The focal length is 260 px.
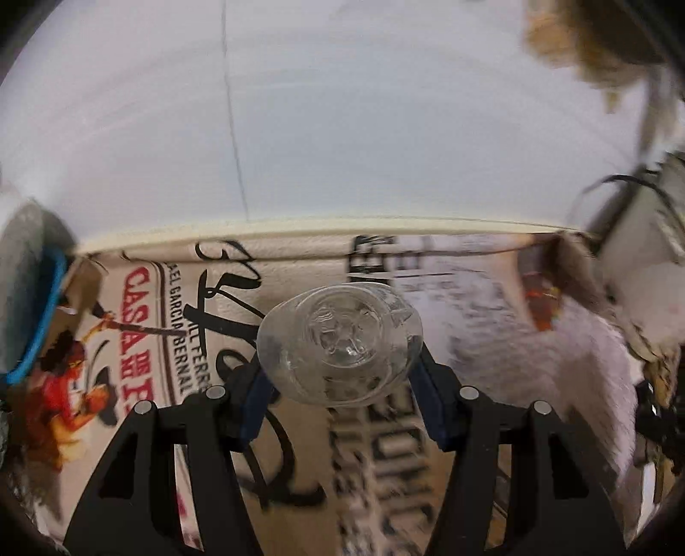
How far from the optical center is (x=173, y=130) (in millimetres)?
129

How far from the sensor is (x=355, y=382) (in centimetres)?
10.1

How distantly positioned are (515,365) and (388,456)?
0.457 ft

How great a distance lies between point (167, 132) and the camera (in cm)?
12.9

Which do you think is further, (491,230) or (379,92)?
(491,230)

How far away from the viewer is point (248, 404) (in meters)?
0.073

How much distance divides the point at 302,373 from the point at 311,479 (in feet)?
0.335

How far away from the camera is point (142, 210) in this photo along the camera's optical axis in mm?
171

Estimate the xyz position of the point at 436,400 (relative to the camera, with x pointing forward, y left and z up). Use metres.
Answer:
(0.073, -0.029, -0.039)

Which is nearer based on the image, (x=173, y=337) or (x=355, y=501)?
(x=355, y=501)

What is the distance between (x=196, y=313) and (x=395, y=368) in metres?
0.176

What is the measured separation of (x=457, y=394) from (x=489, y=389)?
14.8cm

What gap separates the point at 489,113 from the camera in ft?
0.482

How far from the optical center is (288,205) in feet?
0.652

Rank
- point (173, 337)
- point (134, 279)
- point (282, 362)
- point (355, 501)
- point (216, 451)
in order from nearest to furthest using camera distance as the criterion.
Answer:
point (216, 451) → point (282, 362) → point (355, 501) → point (173, 337) → point (134, 279)

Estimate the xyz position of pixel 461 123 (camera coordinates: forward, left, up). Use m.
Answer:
(0.156, -0.086, 0.111)

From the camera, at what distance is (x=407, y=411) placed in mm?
169

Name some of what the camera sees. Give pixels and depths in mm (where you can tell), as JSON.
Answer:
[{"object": "clear plastic cup", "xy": [340, 344]}, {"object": "plain white wall", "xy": [342, 128], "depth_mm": 155}]
